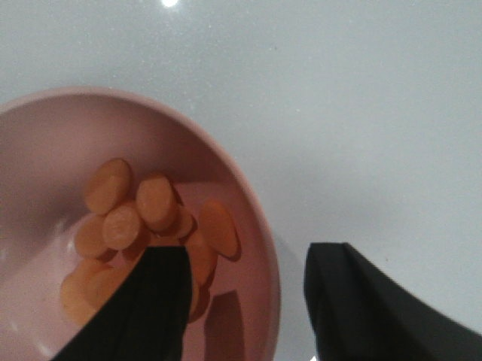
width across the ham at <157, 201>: 0.018m
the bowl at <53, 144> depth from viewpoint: 0.155m
